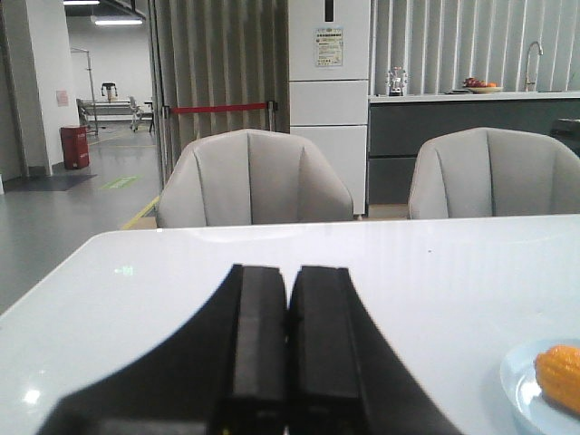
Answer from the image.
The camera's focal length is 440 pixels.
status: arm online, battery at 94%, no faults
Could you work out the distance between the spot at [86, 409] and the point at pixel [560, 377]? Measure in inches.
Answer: Somewhere around 16.9 inches.
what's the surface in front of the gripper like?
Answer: It's a smooth white tabletop.
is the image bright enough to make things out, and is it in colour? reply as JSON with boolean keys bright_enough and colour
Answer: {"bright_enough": true, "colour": true}
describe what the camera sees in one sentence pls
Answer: Dark gripper fingers reach over a white table with an orange item on a light blue plate at the right, and two padded grey chairs, vertical grey panels and a counter behind it.
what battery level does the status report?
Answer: The battery is at 94%.
